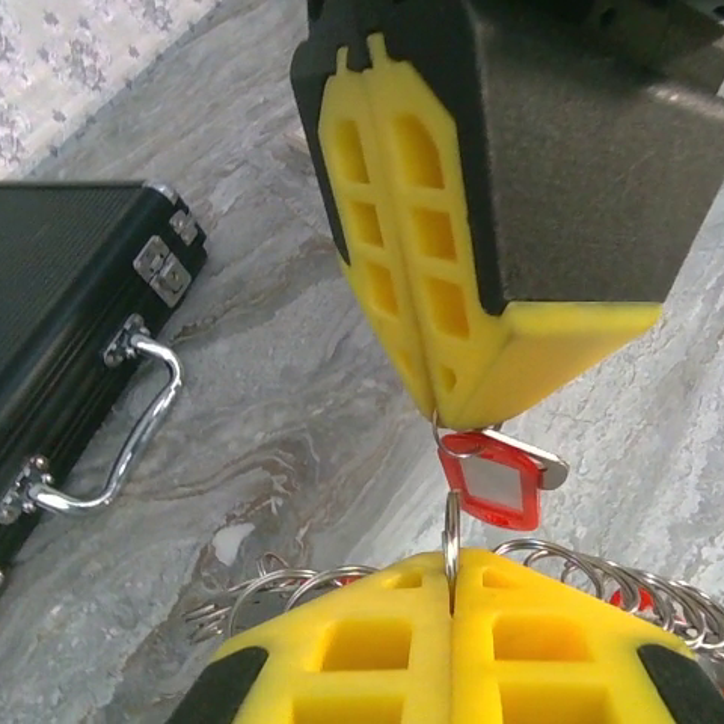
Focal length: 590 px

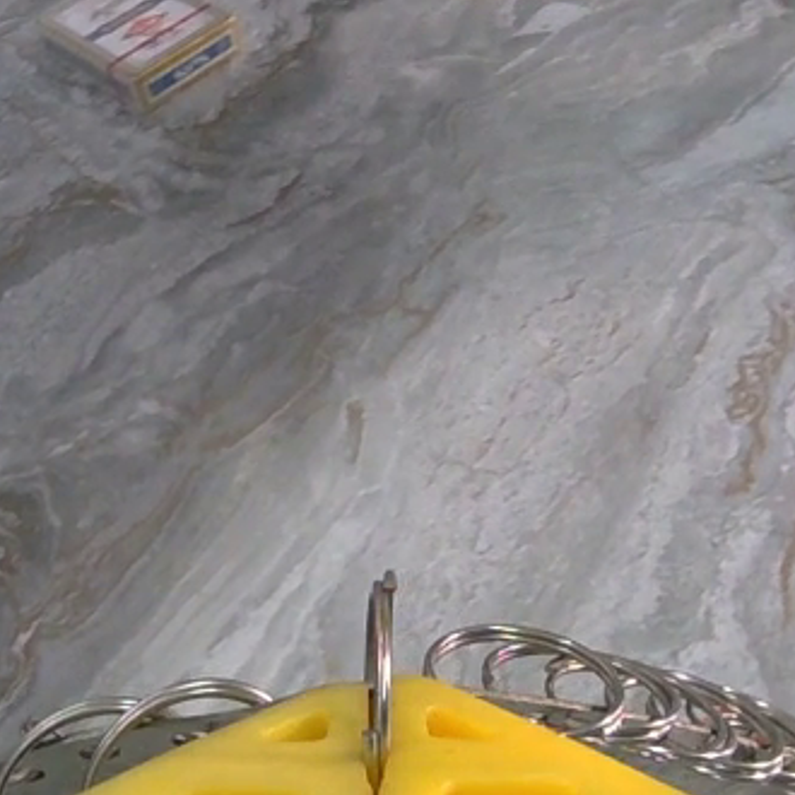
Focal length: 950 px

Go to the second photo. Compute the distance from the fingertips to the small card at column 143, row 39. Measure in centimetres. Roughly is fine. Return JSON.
{"value_cm": 40}
